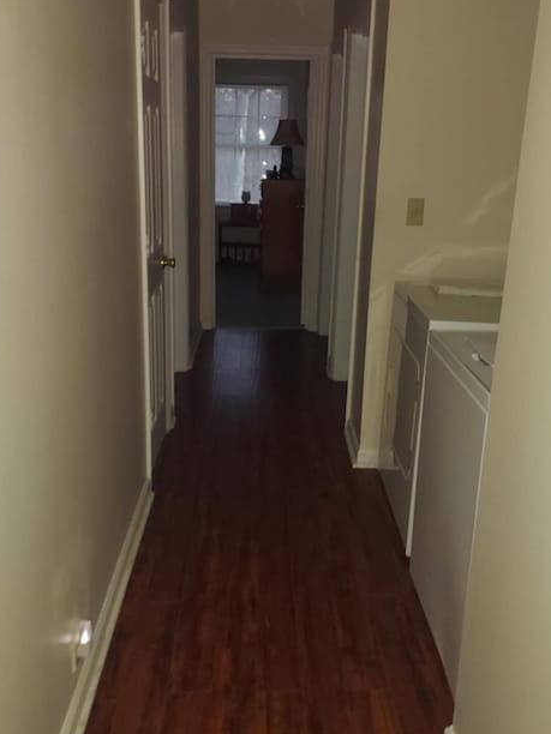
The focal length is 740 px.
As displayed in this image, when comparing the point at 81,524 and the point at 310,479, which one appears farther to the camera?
the point at 310,479

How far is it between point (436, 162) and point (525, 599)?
2074 mm

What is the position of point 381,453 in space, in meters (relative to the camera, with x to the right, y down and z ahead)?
(0.48, 0.39, 3.34)

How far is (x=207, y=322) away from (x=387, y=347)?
8.60 feet

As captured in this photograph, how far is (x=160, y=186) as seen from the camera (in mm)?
3300

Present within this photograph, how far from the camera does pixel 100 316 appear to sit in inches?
83.5

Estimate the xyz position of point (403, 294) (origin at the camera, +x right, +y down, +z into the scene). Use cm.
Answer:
(52, -30, 300)

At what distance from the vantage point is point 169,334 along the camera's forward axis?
11.9 feet

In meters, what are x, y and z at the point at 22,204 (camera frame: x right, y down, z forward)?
(-0.47, -0.30, 1.37)

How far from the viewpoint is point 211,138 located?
526 cm

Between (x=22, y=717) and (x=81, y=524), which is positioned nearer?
(x=22, y=717)

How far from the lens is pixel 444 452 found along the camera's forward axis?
87.0 inches

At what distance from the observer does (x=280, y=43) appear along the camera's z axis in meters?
5.02

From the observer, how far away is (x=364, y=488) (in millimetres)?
3259

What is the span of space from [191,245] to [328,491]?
2132 millimetres

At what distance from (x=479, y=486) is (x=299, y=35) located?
4.14 metres

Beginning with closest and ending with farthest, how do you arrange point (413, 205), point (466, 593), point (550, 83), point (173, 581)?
point (550, 83) → point (466, 593) → point (173, 581) → point (413, 205)

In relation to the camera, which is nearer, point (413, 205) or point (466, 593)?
point (466, 593)

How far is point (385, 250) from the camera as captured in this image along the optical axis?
3.13m

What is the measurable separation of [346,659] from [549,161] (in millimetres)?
1556

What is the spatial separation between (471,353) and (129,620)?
4.43ft

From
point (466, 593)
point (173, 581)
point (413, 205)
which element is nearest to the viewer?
point (466, 593)

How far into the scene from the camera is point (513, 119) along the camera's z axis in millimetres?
2954
